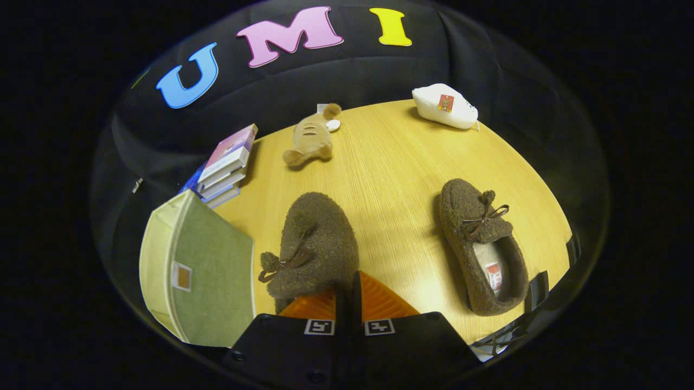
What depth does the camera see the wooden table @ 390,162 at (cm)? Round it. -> 36 centimetres
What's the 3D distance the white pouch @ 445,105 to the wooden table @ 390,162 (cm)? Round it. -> 22 centimetres
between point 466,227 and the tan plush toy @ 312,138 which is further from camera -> The tan plush toy @ 312,138
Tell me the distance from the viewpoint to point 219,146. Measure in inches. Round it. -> 18 inches
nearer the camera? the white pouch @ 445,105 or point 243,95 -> The white pouch @ 445,105
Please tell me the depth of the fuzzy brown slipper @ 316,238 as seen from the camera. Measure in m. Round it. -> 0.14 metres
